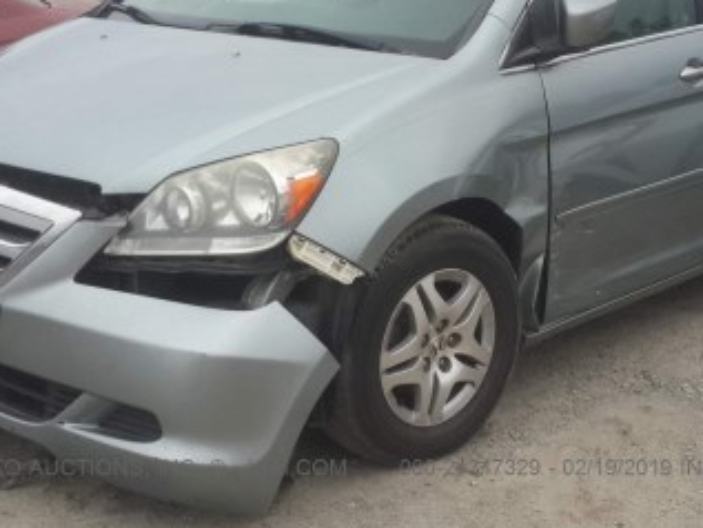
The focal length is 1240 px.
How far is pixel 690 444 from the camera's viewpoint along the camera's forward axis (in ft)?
12.7

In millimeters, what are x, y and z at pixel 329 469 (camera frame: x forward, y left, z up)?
(3612, 63, -591)

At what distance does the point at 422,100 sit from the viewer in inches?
135

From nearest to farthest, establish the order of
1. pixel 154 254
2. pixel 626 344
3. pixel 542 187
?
pixel 154 254
pixel 542 187
pixel 626 344

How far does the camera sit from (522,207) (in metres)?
3.69

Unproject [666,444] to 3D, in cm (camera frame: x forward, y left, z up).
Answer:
(386, -98, -56)

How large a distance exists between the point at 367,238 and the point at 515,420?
3.57 ft

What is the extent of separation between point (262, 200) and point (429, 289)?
577 millimetres

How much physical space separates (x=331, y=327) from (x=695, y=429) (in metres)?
1.43

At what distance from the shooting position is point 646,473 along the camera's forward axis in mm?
3681

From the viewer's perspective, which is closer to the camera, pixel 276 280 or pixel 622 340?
pixel 276 280

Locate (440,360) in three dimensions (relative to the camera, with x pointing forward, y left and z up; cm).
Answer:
(354, -25, -27)

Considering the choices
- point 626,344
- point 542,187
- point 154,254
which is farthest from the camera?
point 626,344

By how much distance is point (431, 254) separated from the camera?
338 centimetres

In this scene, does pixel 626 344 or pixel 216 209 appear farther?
pixel 626 344

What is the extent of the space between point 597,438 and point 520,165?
0.91m

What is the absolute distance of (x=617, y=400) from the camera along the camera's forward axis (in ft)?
13.7

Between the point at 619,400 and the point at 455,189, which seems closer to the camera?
the point at 455,189

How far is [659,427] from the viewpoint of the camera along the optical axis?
13.1 ft

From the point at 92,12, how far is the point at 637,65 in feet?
6.48

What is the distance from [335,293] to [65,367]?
27.7 inches

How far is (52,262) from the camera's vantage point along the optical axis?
3148 mm

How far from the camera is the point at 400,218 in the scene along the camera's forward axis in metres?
3.31
